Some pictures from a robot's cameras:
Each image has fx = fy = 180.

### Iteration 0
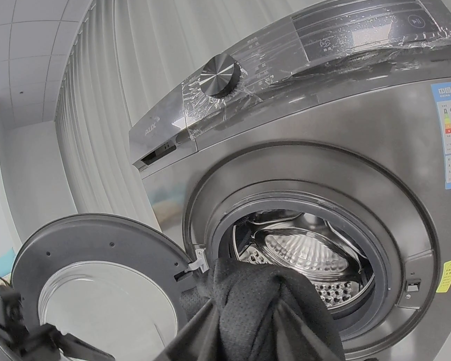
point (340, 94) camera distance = 157 millimeters.

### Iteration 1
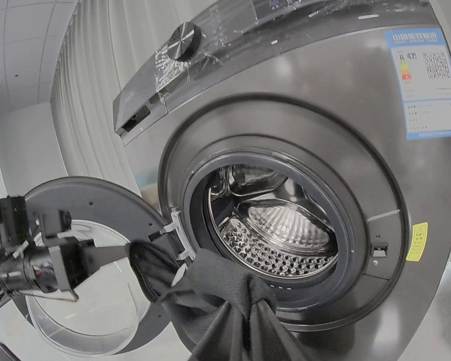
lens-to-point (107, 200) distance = 324 millimeters.
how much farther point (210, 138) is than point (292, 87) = 97 millimeters.
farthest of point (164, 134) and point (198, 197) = Point (198, 197).
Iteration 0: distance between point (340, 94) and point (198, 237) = 339 millimeters.
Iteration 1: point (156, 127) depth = 323 millimeters.
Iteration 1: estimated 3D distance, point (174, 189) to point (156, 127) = 125 millimeters.
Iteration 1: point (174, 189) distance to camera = 367 millimeters.
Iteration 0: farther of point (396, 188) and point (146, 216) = Point (146, 216).
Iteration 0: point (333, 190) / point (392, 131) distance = 93 millimeters.
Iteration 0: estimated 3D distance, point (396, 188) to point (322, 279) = 492 millimeters.
